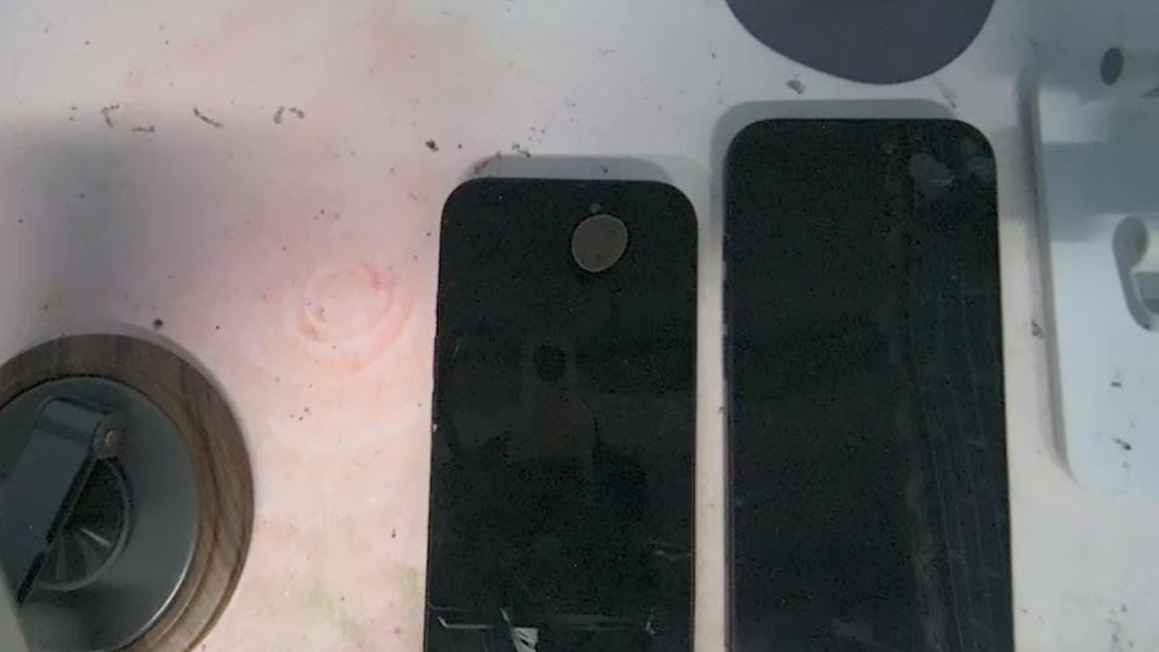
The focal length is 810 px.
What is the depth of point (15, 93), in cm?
25.6
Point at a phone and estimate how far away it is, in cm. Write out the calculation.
Location: (565, 338)
Edges: (430, 475), (693, 481)
Span in pixels = √((693 - 430)² + (481 - 475)²) = 263 px
Actual span ≈ 7.2 cm
Distance = focal length · actual span / span in pixels = 810 · 7.2 / 263 = 22.2 cm
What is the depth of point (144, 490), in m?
0.224
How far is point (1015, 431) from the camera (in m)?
0.224
